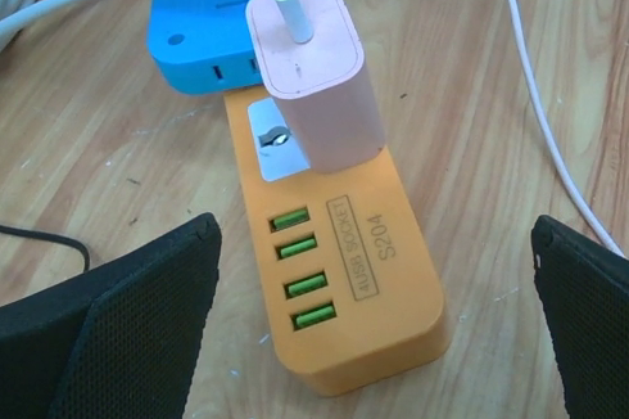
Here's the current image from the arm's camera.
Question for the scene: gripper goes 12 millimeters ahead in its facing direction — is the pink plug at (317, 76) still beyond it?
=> yes
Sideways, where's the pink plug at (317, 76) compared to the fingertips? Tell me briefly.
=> Approximately 15 millimeters left.
